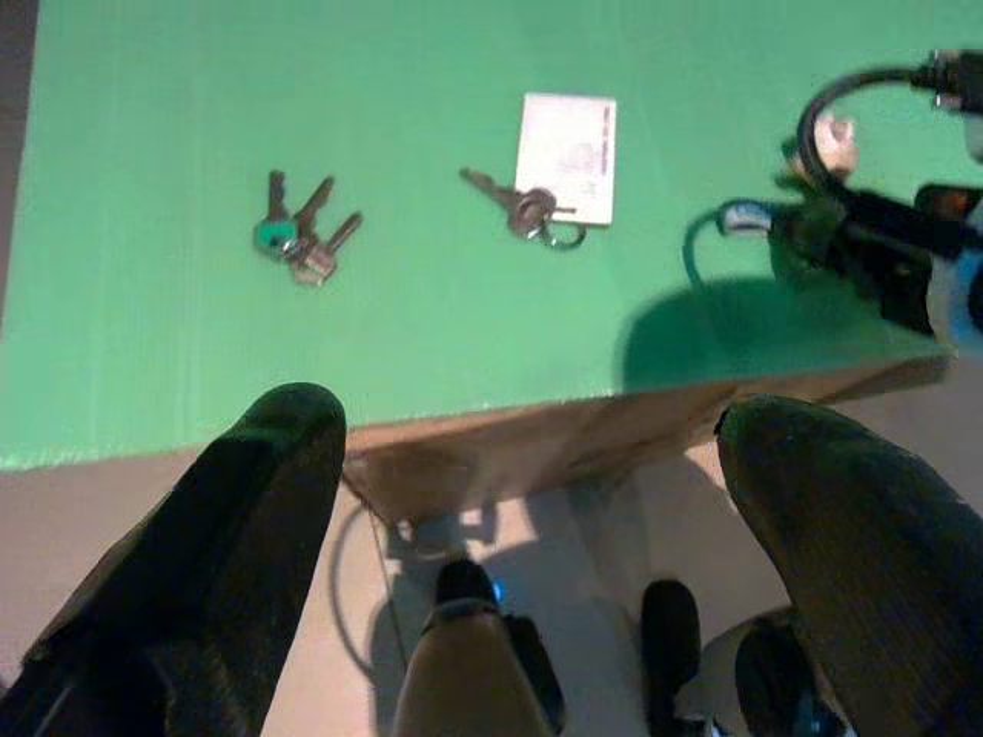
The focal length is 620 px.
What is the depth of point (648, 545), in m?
0.742
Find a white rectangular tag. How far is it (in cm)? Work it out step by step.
Location: (569, 129)
Endpoints: (518, 155), (613, 162)
Span in the image = sqrt((613 - 518)^2 + (162 - 155)^2) = 95 px
Physical span ≈ 4.9 cm
Depth = focal length * physical span / span in the image = 620 * 4.9 / 95 = 32.0 cm
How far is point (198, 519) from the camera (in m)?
0.064
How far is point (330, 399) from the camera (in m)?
0.099
